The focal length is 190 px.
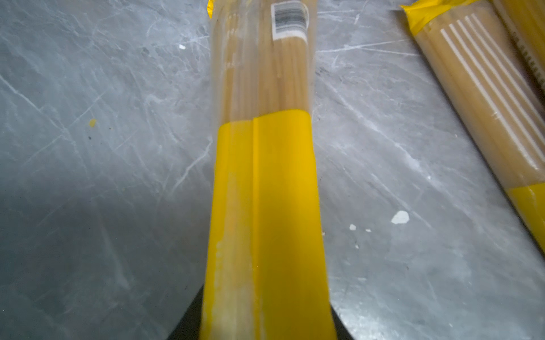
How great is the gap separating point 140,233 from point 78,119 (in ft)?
0.323

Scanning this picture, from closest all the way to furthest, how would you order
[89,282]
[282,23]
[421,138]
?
[282,23] → [89,282] → [421,138]

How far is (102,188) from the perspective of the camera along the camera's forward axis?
138 millimetres

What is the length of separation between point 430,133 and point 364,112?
0.054 meters

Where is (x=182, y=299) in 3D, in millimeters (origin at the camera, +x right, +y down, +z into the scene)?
(-51, 78, 125)

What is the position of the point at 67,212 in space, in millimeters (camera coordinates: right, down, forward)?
(-136, 26, 134)

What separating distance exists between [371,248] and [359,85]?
0.120 metres

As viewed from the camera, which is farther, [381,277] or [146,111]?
[146,111]

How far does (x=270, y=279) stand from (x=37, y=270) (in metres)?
0.169

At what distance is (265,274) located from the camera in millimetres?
58

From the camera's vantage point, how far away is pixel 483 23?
139 millimetres

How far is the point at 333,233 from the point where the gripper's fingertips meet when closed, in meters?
0.066

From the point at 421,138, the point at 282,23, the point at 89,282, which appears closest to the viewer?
the point at 282,23

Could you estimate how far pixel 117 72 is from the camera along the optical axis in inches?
6.15

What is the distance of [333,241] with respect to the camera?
0.133 meters

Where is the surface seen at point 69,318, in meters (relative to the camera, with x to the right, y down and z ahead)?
(-0.123, 0.088, 0.121)

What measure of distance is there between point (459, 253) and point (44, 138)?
314 mm

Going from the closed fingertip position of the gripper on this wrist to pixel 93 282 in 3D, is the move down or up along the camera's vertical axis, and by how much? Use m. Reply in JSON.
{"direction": "down", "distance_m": 0.018}

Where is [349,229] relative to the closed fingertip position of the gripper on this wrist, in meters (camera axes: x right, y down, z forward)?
(0.064, -0.012, 0.041)

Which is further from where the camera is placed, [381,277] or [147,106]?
[147,106]

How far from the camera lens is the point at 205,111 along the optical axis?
5.95 inches

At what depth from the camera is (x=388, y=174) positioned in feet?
0.472

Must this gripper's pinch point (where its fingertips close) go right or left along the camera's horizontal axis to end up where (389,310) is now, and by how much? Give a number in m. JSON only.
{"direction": "right", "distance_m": 0.085}

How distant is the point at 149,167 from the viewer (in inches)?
5.57

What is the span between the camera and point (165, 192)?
138 millimetres

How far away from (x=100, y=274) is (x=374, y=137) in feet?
0.711

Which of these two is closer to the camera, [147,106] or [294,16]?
[294,16]
